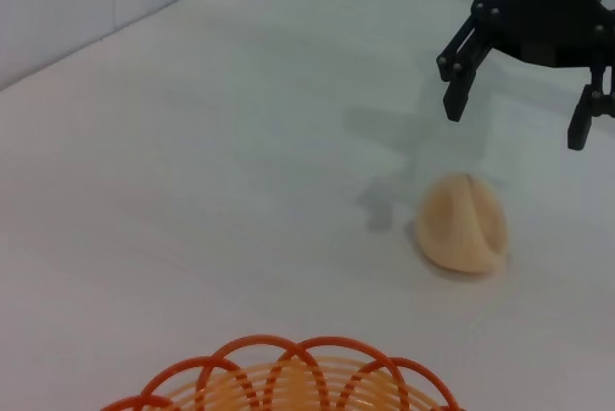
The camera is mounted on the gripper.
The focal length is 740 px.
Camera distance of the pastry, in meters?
0.437

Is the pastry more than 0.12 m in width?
Nope

